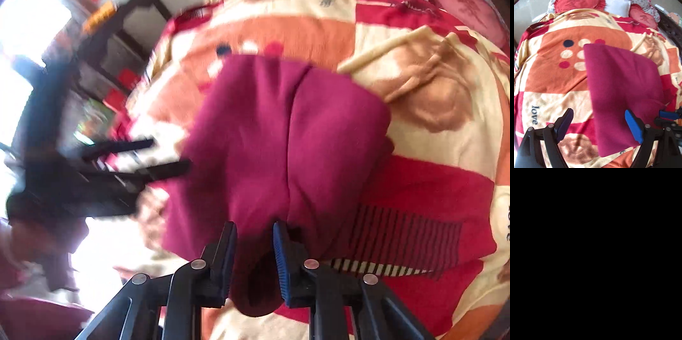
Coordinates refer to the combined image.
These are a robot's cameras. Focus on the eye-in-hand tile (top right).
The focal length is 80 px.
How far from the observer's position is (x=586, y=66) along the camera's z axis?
0.17m

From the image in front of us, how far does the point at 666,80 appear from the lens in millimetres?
244

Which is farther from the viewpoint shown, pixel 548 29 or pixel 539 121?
pixel 548 29

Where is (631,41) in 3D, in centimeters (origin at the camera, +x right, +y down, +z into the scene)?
(12.3, -16.0, 24.4)

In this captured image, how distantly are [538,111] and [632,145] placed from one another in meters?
0.24

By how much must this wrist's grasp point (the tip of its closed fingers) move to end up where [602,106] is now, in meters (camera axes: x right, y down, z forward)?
(0.008, -0.002, 0.009)

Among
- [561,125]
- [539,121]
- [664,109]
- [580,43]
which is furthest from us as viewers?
[580,43]

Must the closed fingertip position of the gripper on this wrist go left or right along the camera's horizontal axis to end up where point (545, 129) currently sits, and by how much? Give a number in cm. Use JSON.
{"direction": "left", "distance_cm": 5.6}

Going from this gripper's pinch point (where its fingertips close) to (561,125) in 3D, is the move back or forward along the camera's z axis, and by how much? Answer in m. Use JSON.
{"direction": "back", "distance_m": 0.057}

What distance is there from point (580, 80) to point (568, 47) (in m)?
0.12

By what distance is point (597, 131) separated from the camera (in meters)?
0.13

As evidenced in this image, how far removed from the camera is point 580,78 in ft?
0.68

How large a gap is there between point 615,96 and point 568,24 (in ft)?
1.04

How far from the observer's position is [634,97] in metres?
0.15

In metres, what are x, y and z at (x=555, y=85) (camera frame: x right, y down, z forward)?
(-0.113, 0.003, 0.189)

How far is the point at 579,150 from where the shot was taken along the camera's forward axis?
0.14m

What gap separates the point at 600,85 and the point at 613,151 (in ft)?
0.48

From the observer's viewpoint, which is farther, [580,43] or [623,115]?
[580,43]

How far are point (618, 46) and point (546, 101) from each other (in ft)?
0.88

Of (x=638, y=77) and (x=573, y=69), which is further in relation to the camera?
(x=573, y=69)

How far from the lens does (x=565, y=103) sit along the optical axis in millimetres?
180

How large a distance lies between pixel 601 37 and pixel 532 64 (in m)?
0.24

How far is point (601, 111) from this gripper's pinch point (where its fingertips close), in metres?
0.01

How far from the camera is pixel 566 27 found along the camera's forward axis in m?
0.23

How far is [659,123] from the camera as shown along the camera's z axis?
9.8 cm

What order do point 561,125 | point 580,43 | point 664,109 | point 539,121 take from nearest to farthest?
point 561,125, point 664,109, point 539,121, point 580,43

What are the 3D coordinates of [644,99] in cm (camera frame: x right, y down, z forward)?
(10.2, 3.3, 15.0)
